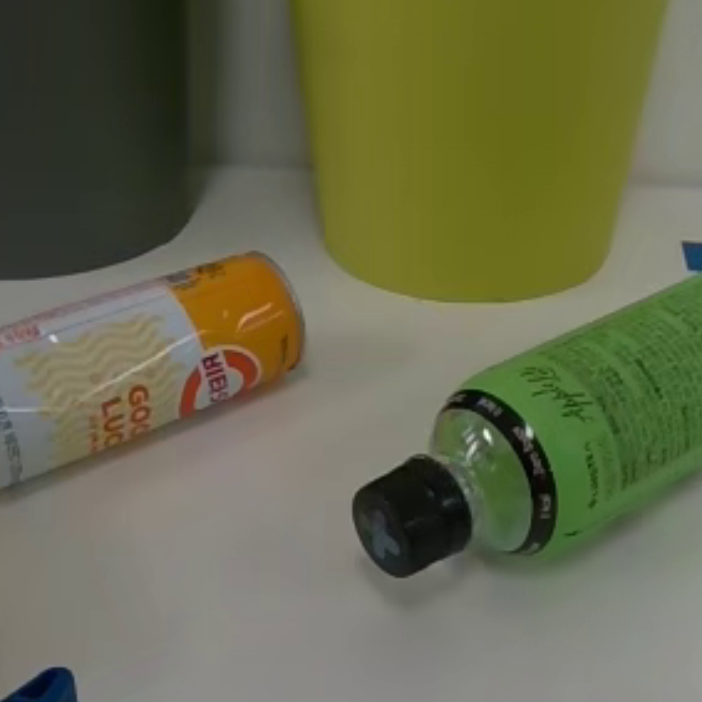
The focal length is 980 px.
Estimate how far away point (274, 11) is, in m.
0.567
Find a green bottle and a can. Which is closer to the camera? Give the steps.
Green bottle: at (638, 405), depth: about 30.8 cm
Can: at (112, 373), depth: about 34.4 cm
Comparison: 30.8 < 34.4
Closer: green bottle
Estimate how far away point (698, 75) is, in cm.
58.2
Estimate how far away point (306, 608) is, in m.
0.305
